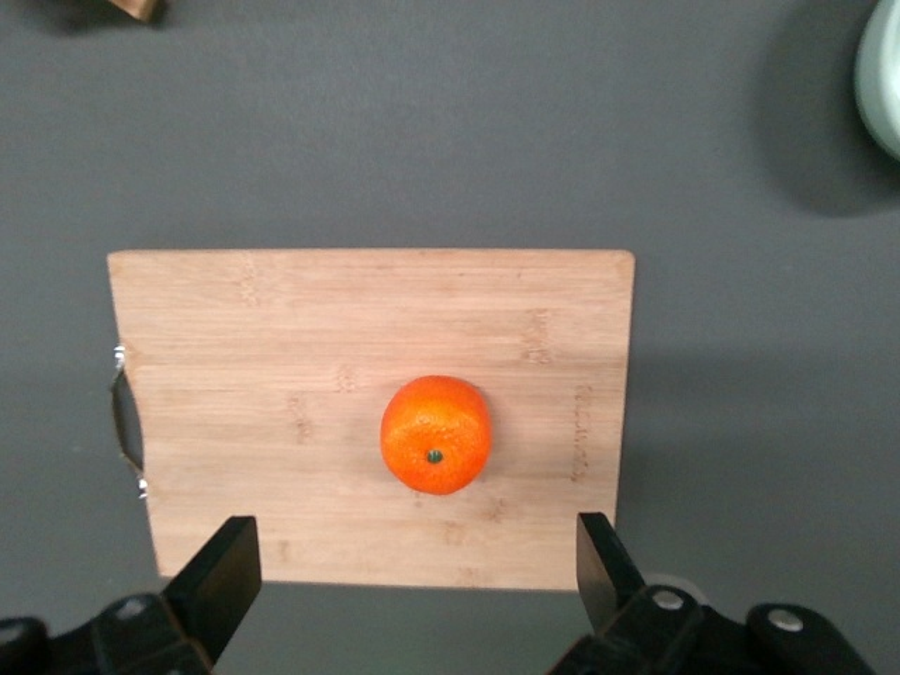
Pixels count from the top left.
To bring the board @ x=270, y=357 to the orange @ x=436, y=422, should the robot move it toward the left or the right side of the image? right
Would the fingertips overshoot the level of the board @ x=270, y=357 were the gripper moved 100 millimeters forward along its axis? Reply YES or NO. NO
